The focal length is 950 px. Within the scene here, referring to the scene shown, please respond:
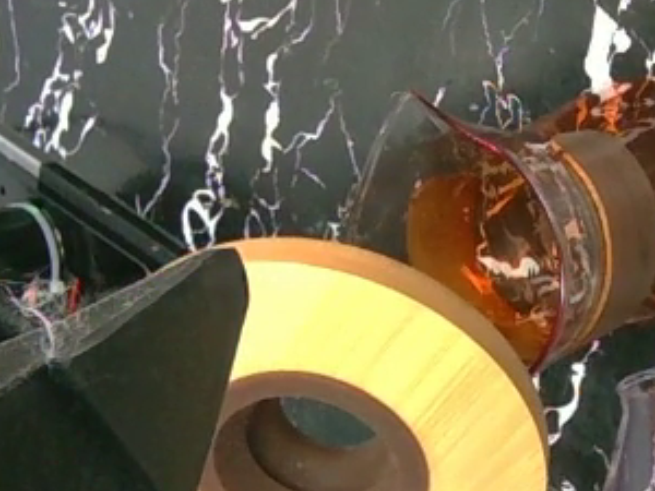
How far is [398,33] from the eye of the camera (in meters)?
0.411

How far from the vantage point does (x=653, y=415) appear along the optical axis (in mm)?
349

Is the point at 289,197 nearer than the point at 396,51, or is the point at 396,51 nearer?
the point at 396,51

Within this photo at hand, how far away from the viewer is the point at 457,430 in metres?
0.228

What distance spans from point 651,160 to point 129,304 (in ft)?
0.622

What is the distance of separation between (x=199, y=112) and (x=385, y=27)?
0.133 metres

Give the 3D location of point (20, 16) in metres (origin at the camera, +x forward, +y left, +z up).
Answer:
(0.614, 0.179, 0.139)

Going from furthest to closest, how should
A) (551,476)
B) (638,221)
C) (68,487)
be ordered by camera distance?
(551,476) > (638,221) > (68,487)

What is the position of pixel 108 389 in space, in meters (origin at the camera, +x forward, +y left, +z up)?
(0.114, 0.023, -0.015)

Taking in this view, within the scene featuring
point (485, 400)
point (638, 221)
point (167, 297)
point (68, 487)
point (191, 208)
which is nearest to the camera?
point (68, 487)

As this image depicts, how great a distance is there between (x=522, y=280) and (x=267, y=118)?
247 millimetres

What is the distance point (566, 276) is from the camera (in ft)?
0.788

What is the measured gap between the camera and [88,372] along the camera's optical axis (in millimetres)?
109

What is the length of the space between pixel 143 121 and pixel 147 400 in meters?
0.437

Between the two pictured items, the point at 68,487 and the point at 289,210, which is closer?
the point at 68,487

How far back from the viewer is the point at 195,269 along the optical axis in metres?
0.140

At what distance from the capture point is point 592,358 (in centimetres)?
37.0

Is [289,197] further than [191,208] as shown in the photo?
No

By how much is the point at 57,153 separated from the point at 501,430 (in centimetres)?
44.3

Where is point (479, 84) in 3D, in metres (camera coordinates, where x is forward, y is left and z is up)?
(0.385, -0.062, 0.066)

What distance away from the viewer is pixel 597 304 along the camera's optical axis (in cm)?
24.8

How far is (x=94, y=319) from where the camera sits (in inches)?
4.76
